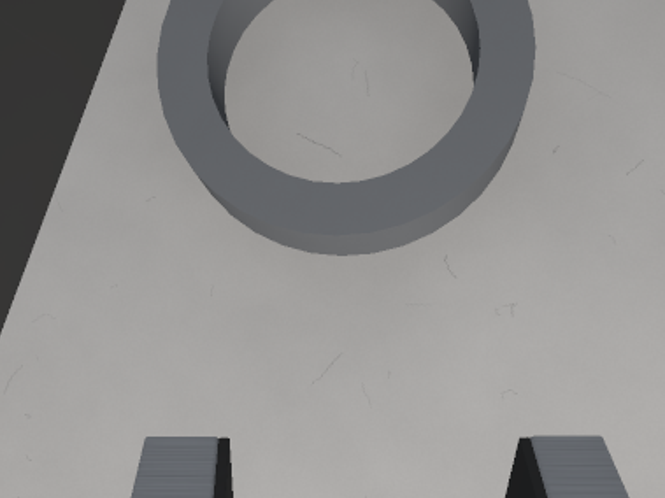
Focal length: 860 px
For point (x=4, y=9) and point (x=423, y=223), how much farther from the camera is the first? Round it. Approx. 5cm
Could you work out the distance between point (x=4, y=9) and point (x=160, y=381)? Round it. Approx. 14cm
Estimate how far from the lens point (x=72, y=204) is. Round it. Approx. 27cm
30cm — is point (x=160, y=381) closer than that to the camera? Yes
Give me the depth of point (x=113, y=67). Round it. Approx. 28cm
